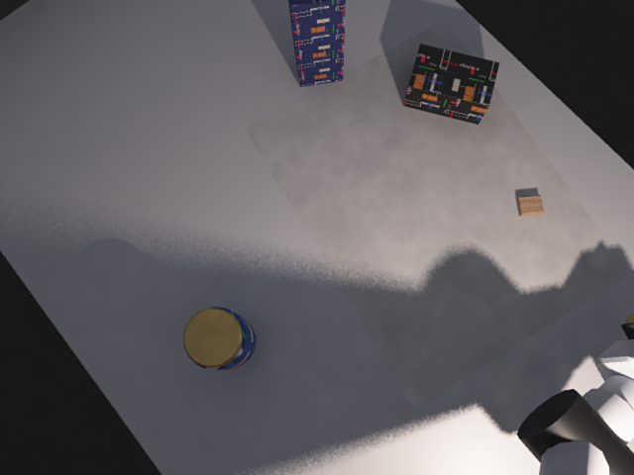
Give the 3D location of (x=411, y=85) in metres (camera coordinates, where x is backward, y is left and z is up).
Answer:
(-0.849, -0.145, 0.233)

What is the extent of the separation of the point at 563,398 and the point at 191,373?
50.7 centimetres

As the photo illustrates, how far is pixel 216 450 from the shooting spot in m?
0.802

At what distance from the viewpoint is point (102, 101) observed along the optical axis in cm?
93.3

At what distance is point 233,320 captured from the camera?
721 millimetres

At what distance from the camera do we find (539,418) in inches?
24.81

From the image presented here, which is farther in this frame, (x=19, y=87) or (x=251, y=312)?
(x=19, y=87)

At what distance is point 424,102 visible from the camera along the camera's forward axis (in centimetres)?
88.2

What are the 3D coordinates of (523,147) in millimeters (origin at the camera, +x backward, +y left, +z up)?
(-891, -332, 144)

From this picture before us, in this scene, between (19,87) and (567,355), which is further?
(19,87)

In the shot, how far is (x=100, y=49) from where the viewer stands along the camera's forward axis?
3.133 feet

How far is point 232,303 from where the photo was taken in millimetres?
849

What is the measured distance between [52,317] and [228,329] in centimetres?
32.1

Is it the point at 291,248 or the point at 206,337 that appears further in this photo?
the point at 291,248

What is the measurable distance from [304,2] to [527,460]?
0.701 meters

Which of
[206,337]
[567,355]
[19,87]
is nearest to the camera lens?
[206,337]

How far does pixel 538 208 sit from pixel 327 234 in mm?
327

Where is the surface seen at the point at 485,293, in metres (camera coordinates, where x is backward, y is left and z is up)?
(-0.841, -0.256, -0.085)

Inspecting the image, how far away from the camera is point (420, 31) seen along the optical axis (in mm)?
945

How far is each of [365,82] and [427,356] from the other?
1.496 feet

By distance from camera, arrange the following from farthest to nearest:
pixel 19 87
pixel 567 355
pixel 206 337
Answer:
pixel 19 87 → pixel 567 355 → pixel 206 337

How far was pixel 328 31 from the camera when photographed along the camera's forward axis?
0.784 m

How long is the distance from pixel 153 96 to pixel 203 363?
475 mm
